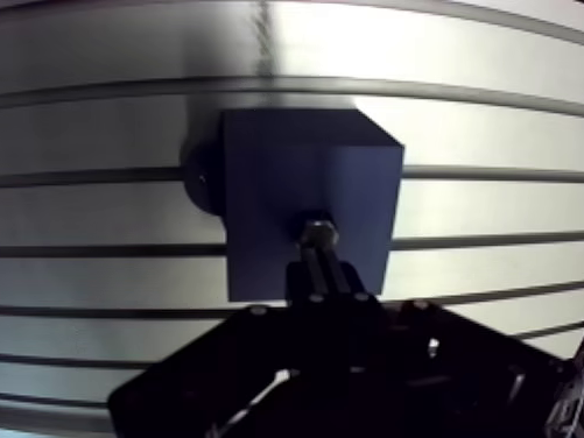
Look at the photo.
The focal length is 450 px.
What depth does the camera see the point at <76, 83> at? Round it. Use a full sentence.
The distance from the camera to the point at <76, 83> is 0.21 m.

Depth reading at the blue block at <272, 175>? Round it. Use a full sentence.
The distance from the camera to the blue block at <272, 175> is 0.18 m.

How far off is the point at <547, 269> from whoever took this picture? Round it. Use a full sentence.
The z-distance from the camera to the point at <547, 269> is 0.32 m.

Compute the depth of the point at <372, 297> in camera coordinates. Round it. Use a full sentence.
Seen from the camera, the point at <372, 297> lies at a depth of 0.14 m.

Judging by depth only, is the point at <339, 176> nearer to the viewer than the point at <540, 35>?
Yep

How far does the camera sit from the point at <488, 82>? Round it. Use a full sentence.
In this image, the depth of the point at <488, 82> is roughly 0.24 m.

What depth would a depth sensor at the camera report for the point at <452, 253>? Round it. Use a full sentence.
The point at <452, 253> is at a depth of 0.30 m.

